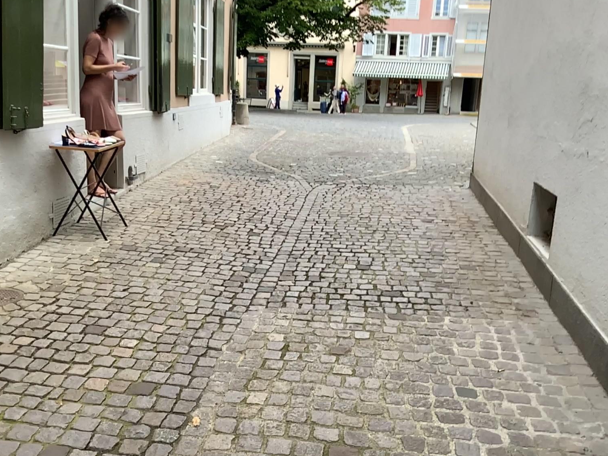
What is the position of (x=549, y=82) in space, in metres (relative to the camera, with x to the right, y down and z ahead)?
(1.57, -0.93, 4.16)

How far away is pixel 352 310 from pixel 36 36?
8.30 ft

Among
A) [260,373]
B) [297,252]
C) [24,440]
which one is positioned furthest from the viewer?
[297,252]

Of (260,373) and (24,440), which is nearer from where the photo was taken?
(24,440)

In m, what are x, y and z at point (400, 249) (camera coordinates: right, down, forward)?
(0.72, 0.16, 4.83)

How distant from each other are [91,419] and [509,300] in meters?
2.50

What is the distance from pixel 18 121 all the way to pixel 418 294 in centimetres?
270

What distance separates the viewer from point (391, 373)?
114 inches

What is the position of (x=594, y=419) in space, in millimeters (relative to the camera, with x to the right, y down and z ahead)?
(1162, 764, 2582)

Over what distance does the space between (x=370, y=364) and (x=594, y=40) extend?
2.01 metres

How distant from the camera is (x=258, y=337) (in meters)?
3.25

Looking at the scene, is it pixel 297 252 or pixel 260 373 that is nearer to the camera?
pixel 260 373

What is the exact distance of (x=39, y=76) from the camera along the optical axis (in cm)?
406

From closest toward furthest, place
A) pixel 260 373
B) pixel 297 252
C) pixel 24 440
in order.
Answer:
pixel 24 440, pixel 260 373, pixel 297 252

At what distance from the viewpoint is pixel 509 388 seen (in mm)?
2786

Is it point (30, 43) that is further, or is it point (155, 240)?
point (155, 240)

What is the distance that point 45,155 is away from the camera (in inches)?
176

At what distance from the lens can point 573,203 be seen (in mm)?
3429

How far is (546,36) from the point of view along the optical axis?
14.3ft

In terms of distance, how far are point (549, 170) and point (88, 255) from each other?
3.05 meters

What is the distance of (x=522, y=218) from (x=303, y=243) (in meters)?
1.63

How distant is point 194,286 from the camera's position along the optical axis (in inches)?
155

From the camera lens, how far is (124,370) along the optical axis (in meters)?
2.83
